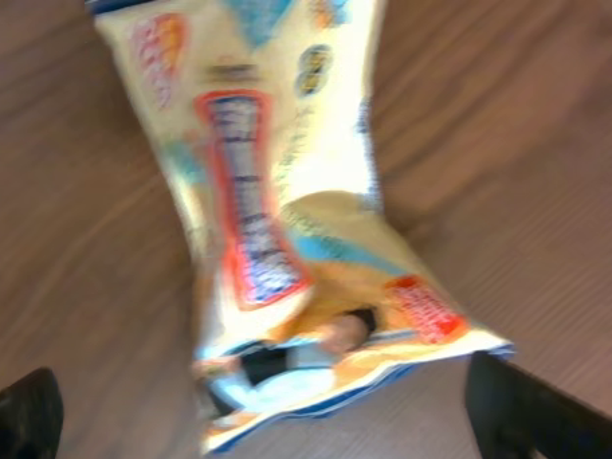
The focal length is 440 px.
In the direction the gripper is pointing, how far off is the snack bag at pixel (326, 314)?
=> Along the tool axis, the snack bag sits beyond the tool tip by 6.1 cm.
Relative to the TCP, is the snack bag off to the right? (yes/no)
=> Yes.
